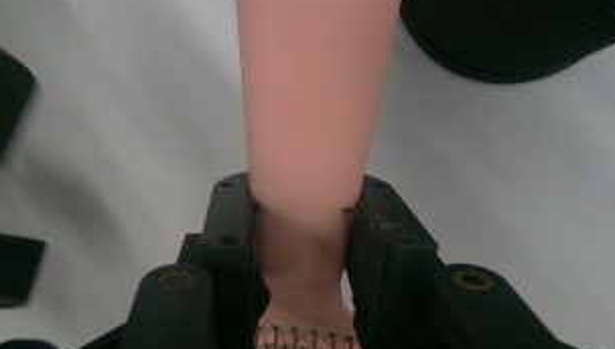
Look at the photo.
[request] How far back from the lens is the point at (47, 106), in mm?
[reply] About 180 mm.
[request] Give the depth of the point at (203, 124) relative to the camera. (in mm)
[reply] About 178 mm.
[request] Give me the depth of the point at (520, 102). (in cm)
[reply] About 17.4 cm.
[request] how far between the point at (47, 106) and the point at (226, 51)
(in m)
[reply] About 0.081 m.
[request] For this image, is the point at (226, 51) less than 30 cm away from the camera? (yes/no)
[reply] Yes.
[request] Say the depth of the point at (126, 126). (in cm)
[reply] About 17.9 cm.
